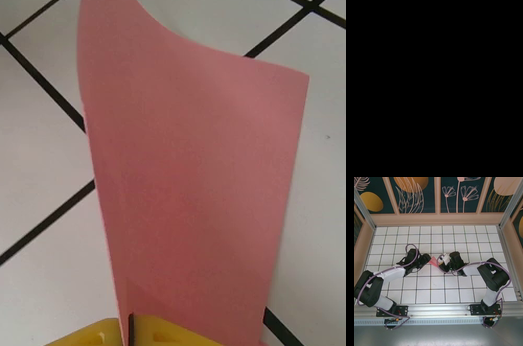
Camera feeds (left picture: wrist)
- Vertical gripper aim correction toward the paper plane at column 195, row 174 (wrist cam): up
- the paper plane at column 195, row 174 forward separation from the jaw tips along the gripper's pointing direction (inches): 2.4
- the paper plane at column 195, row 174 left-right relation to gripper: right
